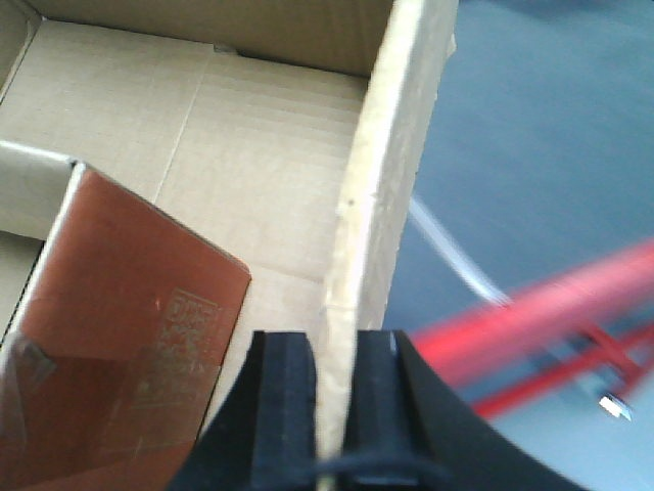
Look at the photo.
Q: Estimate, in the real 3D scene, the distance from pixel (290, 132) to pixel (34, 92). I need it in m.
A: 0.188 m
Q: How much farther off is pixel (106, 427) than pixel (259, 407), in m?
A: 0.092 m
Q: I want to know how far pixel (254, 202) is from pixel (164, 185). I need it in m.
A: 0.061 m
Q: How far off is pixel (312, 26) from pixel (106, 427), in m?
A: 0.227 m
